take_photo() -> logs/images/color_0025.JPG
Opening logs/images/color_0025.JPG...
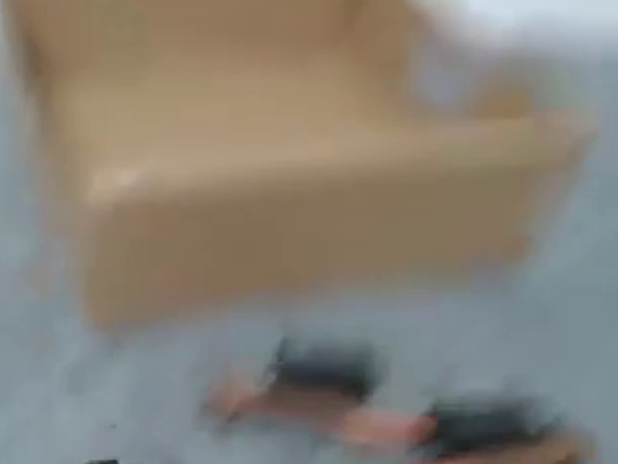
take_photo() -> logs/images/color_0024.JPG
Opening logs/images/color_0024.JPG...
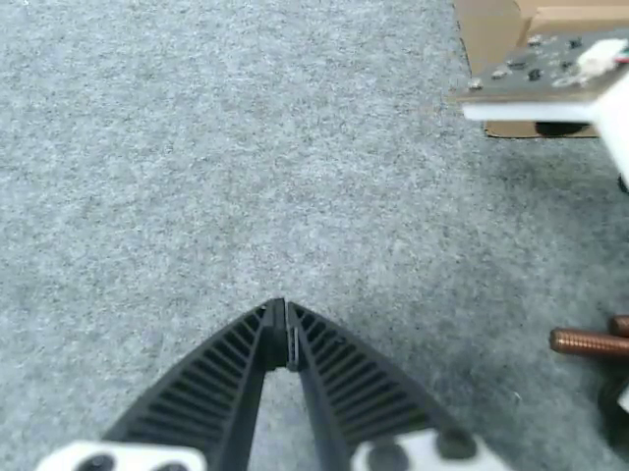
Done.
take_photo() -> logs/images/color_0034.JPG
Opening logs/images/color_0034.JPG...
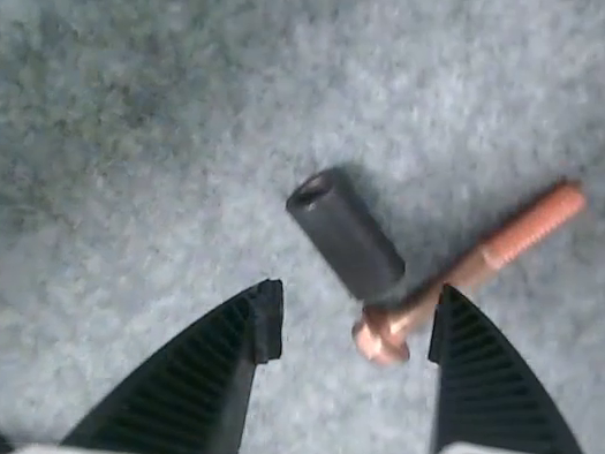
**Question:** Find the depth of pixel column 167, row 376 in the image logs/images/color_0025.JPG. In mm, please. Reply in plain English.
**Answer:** Depth: 246 millimetres.

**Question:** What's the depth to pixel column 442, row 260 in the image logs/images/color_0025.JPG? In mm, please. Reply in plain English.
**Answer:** Roughly 312 millimetres from the viewpoint.

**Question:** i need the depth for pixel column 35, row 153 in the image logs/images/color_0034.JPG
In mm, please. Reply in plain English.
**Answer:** I'd estimate 143 millimetres.

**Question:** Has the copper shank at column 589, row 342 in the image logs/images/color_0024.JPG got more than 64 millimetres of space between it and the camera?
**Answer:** yes

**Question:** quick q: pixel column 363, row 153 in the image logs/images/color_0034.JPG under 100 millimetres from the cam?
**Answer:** no

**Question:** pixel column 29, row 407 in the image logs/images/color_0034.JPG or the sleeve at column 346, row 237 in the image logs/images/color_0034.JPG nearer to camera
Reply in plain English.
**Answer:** That's the sleeve at column 346, row 237 in the image logs/images/color_0034.JPG.

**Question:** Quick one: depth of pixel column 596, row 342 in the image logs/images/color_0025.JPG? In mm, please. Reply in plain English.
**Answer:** About 312 millimetres.

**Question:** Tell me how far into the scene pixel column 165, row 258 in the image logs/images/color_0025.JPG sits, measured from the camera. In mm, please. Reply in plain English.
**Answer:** Somewhere near 265 millimetres.

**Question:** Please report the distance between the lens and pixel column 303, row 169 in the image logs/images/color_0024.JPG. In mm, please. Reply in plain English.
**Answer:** It's about 156 millimetres away.

